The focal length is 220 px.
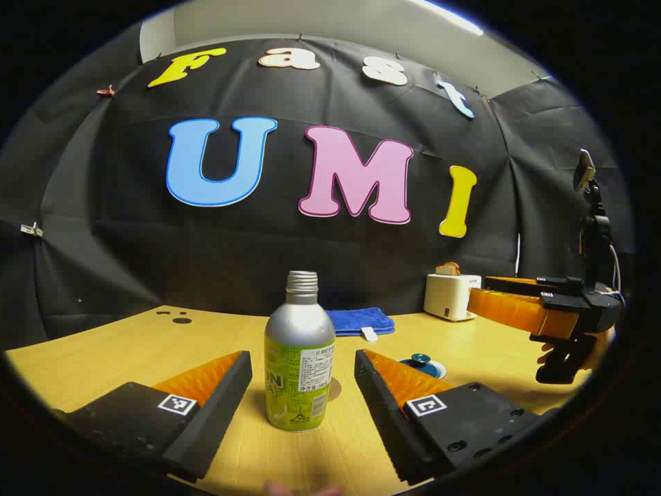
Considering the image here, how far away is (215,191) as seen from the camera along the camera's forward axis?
0.476m

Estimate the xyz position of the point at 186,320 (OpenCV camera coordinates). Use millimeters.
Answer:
(-349, 204, 428)

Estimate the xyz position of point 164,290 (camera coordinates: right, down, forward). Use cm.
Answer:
(-45.8, 13.5, 47.7)

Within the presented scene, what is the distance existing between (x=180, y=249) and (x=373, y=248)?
533 mm

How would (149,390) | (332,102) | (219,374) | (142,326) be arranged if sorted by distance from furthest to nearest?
(332,102) > (142,326) > (219,374) > (149,390)

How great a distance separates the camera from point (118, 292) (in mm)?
402

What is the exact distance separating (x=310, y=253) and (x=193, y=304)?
36.9 cm

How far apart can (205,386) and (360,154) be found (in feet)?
2.113

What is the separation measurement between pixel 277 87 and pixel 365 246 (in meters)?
0.640

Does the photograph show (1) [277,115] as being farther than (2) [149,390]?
Yes

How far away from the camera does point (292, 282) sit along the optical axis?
0.180 metres

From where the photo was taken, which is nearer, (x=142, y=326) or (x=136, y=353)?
(x=136, y=353)

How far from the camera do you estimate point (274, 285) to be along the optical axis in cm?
56.0

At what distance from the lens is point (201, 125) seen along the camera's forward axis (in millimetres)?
451

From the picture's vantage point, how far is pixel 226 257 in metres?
0.514

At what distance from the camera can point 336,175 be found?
0.558 meters

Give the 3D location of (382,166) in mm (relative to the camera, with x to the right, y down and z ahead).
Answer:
(157, -269, 593)

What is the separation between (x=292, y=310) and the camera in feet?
0.558

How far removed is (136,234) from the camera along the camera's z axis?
428 mm

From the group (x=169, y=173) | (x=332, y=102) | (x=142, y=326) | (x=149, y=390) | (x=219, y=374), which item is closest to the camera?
(x=149, y=390)

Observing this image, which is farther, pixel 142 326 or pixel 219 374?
pixel 142 326

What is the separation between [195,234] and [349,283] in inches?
17.56

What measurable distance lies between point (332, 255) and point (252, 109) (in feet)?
1.786
